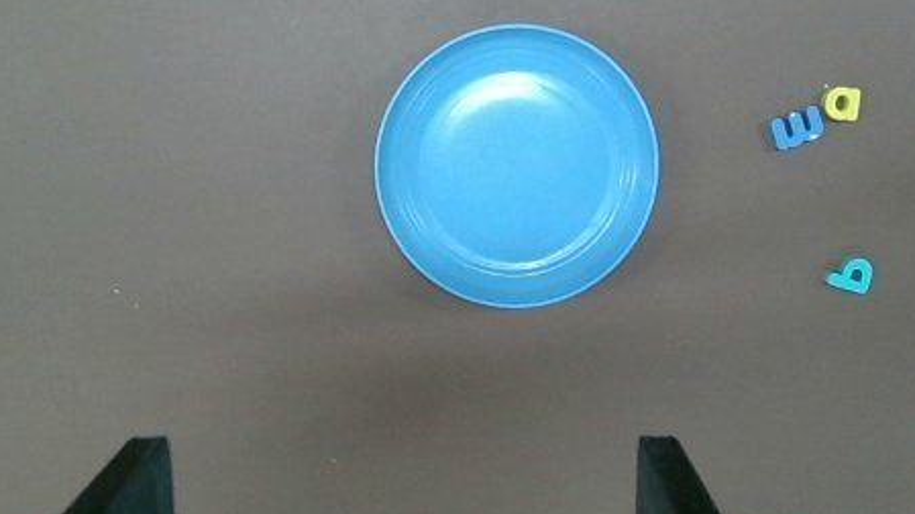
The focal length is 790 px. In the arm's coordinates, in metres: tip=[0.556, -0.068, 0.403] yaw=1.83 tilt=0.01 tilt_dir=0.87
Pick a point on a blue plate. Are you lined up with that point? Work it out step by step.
Blue plate: at (516, 158)
Going straight down, the gripper lands at: (439, 187)
Offset right in the picture ≈ 0.056 m
Offset up in the picture ≈ 0.019 m
Picture right, in the arm's axes = (cos(yaw), sin(yaw)) = (cos(1.83), sin(1.83)) = (-0.256, 0.967)
Picture up, in the arm's axes = (-sin(yaw), cos(yaw)) = (-0.967, -0.256)
Move = offset right * picture right + offset up * picture up = 0.056 * (-0.256, 0.967) + 0.019 * (-0.967, -0.256) = (-0.033, 0.049) m
Goal = tip + move = (0.556, -0.068) + (-0.033, 0.049) = (0.523, -0.019) m
Distance to move = sqrt((-0.033)^2 + 0.049^2) = 0.059 m
Lined up (within 0.02 m)? 0.059 >= 0.02, so no
